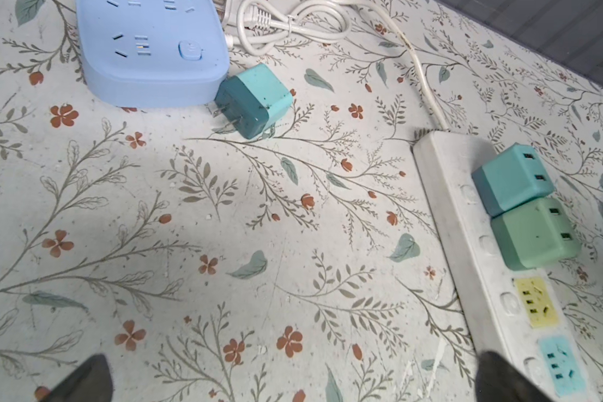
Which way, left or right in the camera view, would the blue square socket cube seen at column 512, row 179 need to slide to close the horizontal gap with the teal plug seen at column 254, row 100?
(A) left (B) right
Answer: A
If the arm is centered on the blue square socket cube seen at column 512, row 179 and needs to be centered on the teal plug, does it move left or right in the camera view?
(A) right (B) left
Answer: B
